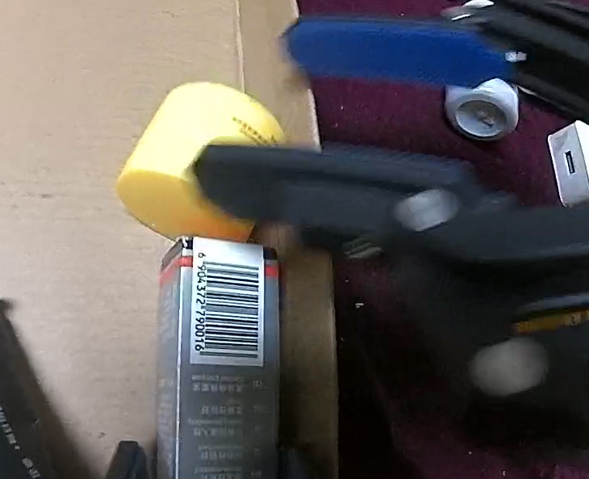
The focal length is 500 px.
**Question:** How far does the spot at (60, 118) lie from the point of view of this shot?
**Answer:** 14.7 centimeters

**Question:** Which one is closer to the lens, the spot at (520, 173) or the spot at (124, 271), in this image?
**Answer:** the spot at (124, 271)

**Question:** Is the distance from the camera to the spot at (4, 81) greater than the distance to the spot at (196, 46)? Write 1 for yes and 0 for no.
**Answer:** 0

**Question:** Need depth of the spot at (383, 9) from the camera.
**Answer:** 23.3 centimeters

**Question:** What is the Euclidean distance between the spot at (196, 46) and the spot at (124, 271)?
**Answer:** 9.1 centimeters

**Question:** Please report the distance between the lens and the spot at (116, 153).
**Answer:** 14.9 centimeters

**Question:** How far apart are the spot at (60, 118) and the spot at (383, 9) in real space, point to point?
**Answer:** 16.8 centimeters

